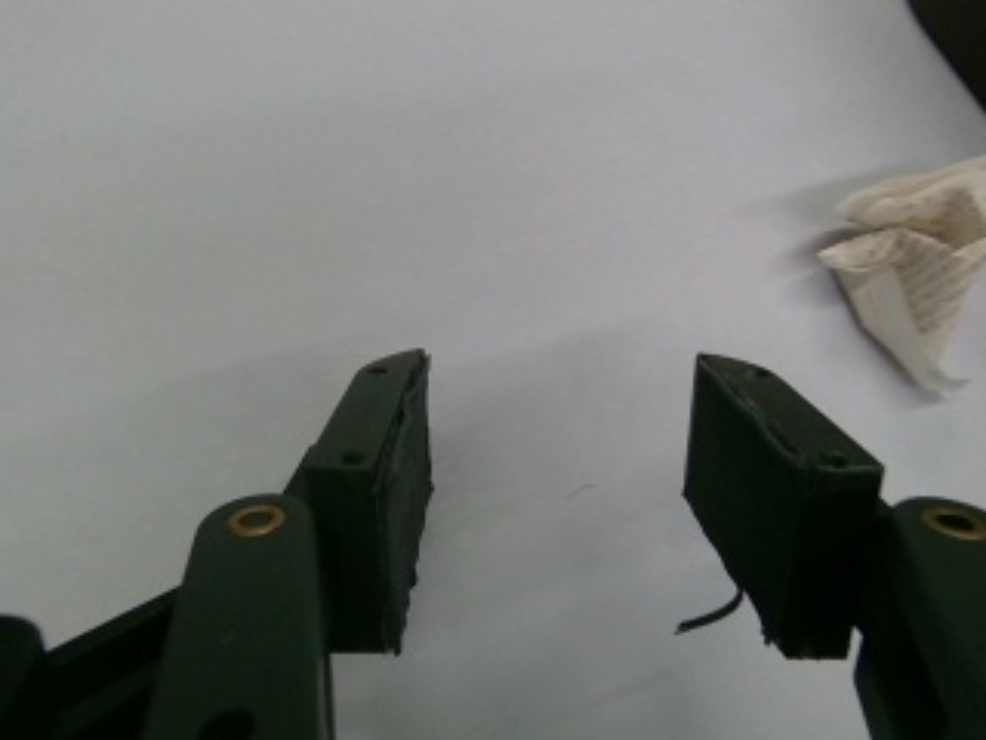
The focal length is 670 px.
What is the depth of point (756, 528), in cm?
7.8
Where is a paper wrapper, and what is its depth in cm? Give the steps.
Location: (907, 266)
Edges: (839, 212), (979, 270)
Apparent size = sqrt((979 - 839)**2 + (270 - 212)**2) = 152 px
Real size ~ 2.9 cm
Depth = focal length * real size / apparent size = 670 * 2.9 / 152 = 12.8 cm
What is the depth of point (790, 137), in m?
0.163
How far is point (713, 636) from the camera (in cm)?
12.0
